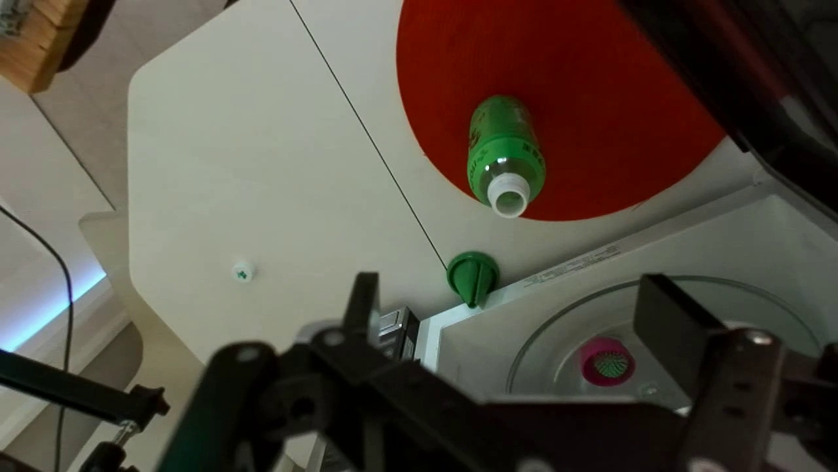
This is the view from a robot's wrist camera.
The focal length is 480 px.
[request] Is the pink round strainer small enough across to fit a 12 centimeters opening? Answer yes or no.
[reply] yes
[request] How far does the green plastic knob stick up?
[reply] I'd say 6.5 centimeters.
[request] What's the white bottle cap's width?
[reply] Around 3.3 centimeters, I'd say.
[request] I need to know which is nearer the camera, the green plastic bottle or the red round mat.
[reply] The green plastic bottle is nearer the lens.
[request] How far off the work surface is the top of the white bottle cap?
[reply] Its top is 20.0 centimeters up.
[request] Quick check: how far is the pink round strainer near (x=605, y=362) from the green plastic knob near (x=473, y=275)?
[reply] Approximately 18.6 centimeters.
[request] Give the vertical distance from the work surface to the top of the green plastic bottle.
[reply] Its top is 19.9 centimeters up.
